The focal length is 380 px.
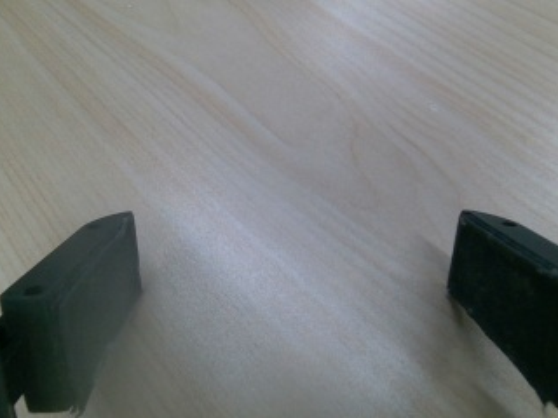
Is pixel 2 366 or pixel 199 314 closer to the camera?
pixel 2 366

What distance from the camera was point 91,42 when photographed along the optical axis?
14.6cm

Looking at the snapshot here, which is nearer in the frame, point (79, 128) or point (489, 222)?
point (489, 222)

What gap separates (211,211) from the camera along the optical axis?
11.2cm

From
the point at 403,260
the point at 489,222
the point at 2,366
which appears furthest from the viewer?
the point at 403,260

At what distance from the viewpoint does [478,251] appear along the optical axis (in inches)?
3.16

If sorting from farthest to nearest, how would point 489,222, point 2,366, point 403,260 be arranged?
point 403,260 > point 489,222 > point 2,366

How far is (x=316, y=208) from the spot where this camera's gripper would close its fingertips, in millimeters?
10

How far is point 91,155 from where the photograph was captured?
12.0 cm

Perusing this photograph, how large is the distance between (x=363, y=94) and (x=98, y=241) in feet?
0.335

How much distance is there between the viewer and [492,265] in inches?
3.02

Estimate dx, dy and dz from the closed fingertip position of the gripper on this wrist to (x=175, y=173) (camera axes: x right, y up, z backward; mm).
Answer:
(-36, 18, -5)

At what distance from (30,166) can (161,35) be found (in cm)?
7.2

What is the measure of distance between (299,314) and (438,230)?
0.048 meters

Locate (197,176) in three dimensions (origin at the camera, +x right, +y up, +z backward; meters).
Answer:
(-0.025, 0.010, -0.117)

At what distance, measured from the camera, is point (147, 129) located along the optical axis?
126 millimetres

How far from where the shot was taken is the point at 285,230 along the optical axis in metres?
0.109

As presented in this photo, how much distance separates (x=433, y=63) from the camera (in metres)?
0.145

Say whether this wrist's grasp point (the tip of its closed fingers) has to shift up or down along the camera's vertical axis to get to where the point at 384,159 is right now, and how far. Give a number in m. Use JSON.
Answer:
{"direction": "up", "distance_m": 0.022}

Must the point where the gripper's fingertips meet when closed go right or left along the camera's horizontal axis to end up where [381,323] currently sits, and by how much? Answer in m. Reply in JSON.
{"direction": "right", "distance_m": 0.023}

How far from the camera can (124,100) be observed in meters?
0.132

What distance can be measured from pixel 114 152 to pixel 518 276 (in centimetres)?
11.4

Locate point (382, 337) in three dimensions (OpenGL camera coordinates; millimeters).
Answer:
(26, -32, -96)

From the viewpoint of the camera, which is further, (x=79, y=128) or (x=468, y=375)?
(x=79, y=128)

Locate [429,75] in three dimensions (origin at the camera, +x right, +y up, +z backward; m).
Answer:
(0.055, 0.049, -0.142)

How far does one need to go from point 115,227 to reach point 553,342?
8.3 centimetres

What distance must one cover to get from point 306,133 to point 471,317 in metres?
0.072
